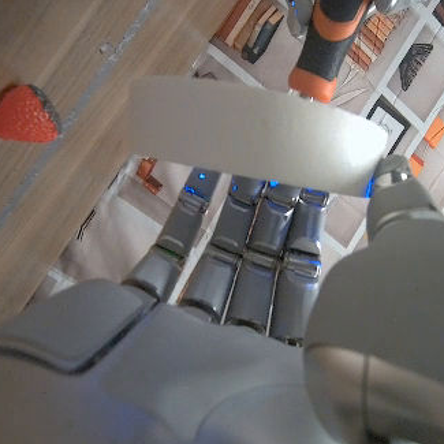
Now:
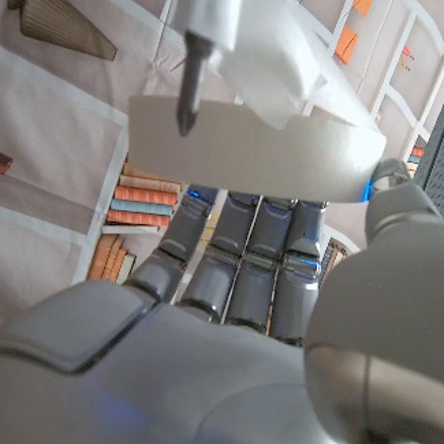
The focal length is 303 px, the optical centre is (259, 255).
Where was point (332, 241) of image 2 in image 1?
hidden
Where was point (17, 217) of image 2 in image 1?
[154, 226]
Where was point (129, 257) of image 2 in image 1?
hidden
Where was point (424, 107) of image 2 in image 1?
out of view
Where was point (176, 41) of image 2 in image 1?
hidden
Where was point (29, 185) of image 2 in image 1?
[168, 205]
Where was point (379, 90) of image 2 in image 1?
out of view
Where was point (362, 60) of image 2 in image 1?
out of view
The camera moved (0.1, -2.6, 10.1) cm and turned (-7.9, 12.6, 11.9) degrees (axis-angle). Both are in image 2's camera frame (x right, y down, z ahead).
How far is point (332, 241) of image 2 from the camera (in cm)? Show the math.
Match in image 1: hidden, so can't triangulate
Depth by eye ≈ 72.7 cm
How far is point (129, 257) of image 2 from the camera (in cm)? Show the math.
Match in image 1: hidden, so can't triangulate
Depth by eye ≈ 53.5 cm
